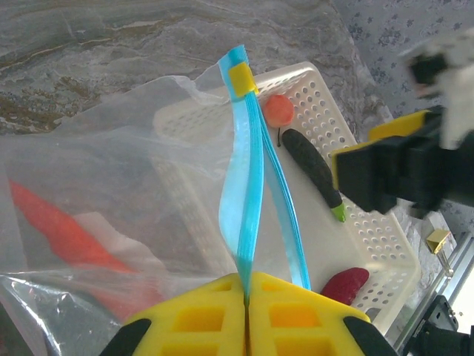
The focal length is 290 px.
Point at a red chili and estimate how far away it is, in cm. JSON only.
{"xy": [58, 225], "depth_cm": 27.7}
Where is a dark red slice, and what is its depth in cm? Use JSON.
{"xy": [346, 285], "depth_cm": 39.7}
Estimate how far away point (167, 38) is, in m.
0.391
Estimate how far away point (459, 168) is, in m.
0.201
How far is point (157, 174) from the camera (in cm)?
33.8
